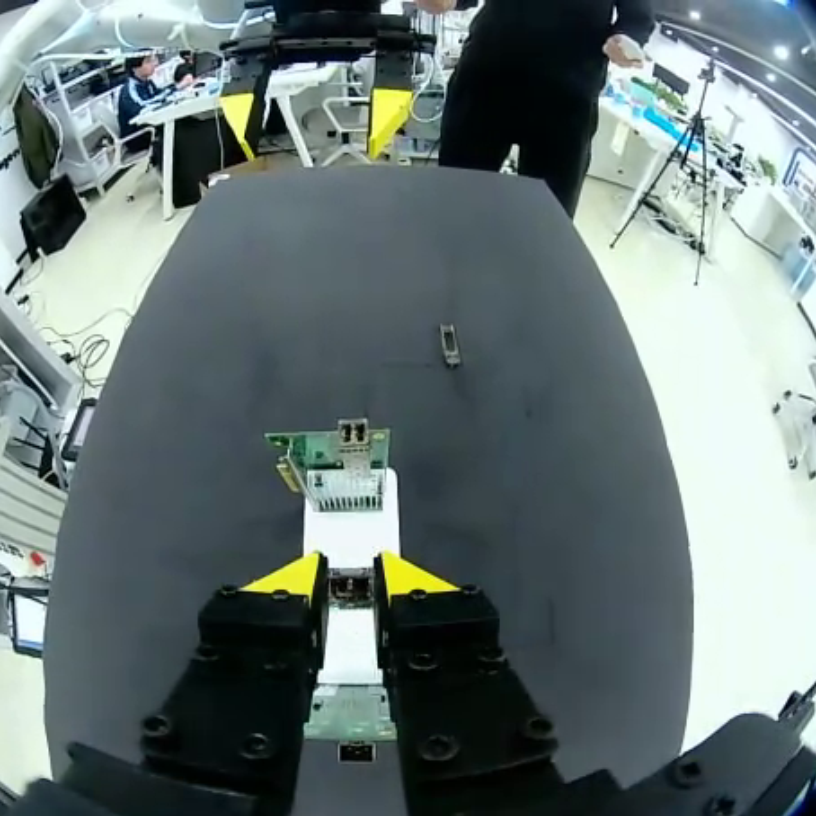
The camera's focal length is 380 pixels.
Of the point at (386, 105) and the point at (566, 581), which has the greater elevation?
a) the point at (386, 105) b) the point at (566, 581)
a
